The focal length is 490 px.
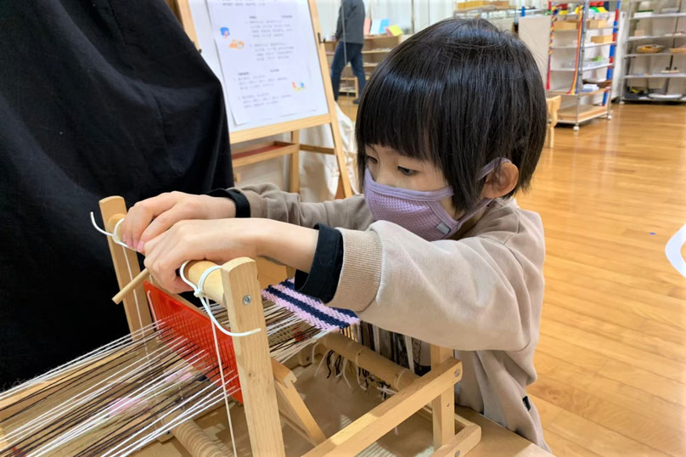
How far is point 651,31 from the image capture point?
541cm

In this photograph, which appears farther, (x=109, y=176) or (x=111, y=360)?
(x=109, y=176)

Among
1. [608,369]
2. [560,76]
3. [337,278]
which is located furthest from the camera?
[560,76]

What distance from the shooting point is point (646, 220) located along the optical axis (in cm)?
241

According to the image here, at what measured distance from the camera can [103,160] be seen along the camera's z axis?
1.04 metres

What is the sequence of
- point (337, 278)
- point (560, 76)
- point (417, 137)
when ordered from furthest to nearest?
1. point (560, 76)
2. point (417, 137)
3. point (337, 278)

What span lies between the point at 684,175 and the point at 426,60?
3.12m

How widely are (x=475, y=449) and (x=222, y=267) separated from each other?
44 cm

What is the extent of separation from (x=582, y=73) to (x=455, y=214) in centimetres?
475

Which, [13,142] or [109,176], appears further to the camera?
[109,176]

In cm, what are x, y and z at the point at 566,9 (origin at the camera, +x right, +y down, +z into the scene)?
(206, -201, 455)

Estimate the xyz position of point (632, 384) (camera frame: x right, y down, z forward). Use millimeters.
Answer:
(801, 430, 1365)

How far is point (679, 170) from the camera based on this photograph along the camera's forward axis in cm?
311

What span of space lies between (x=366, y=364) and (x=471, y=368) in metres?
0.15

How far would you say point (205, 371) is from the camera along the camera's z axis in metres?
0.58

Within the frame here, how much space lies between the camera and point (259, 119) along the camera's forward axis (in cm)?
182

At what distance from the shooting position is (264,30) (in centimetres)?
184

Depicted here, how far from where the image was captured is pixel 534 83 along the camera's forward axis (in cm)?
62

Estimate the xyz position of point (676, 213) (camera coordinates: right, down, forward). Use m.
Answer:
(1.66, -0.07, 2.46)

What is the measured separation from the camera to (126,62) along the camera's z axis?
109 centimetres

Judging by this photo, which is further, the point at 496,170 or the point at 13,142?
the point at 13,142

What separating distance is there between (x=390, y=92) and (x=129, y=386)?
1.61 ft

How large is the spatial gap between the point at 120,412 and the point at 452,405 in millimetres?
408
